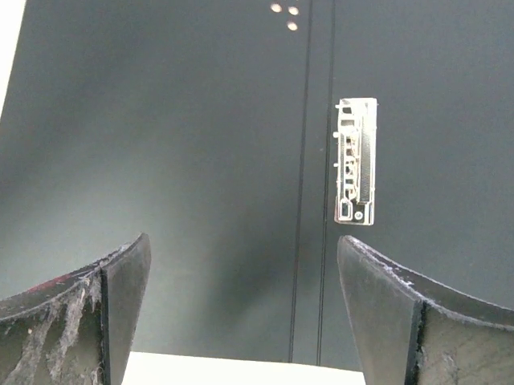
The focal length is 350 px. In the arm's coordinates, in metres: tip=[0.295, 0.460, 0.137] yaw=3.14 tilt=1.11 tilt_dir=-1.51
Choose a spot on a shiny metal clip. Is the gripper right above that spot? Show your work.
Shiny metal clip: pixel (355, 160)
Going straight down, the gripper lands at: (266, 258)
Error right in the image ≈ 0.069 m
Error up in the image ≈ 0.071 m
Image right, in the arm's axes = (cos(yaw), sin(yaw)) = (cos(3.14), sin(3.14)) = (-1.000, 0.002)
Image up, in the arm's axes = (-sin(yaw), cos(yaw)) = (-0.002, -1.000)
Move = error right × image right + error up × image up = 0.069 × (-1.000, 0.002) + 0.071 × (-0.002, -1.000) = (-0.069, -0.071) m
Goal = tip + move = (0.295, 0.460) + (-0.069, -0.071) = (0.226, 0.389) m
Distance to move = √((-0.069)² + (-0.071)²) = 0.099 m
Lined up (within 0.02 m)? 0.099 ≥ 0.02, so no
